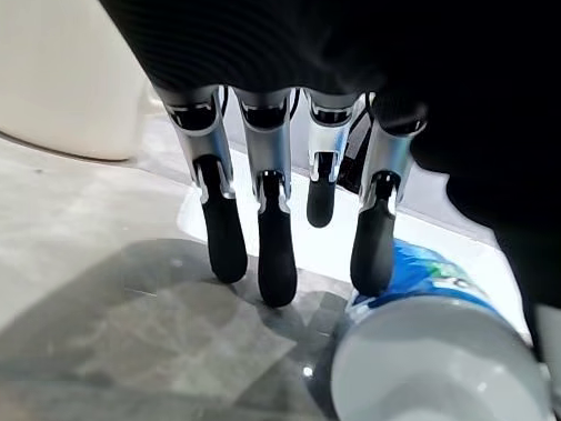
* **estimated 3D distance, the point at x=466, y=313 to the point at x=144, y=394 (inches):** 3.7
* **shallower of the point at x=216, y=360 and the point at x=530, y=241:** point at x=530, y=241
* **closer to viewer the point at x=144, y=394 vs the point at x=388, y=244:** point at x=144, y=394
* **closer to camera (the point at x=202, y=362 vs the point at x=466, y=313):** point at x=466, y=313
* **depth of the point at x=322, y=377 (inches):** 4.9
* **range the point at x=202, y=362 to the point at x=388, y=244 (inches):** 3.0
